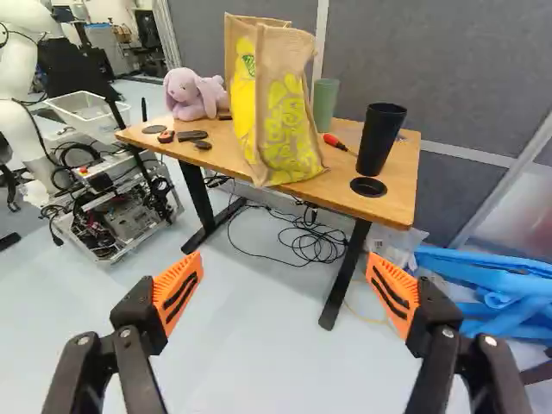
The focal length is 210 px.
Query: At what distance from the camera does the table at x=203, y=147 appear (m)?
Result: ~0.684 meters.
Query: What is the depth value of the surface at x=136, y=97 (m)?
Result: ~3.716 meters.
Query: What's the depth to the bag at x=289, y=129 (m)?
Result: ~0.460 meters.
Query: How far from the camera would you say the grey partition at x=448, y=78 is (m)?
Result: ~0.786 meters.
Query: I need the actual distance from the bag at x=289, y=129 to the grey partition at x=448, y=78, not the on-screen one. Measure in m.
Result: ~0.792 meters.
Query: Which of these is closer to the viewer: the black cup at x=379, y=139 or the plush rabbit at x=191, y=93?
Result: The black cup.
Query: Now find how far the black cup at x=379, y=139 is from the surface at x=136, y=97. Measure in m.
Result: ~4.772 meters.
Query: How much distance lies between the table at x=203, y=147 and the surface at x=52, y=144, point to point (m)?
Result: ~0.801 meters.
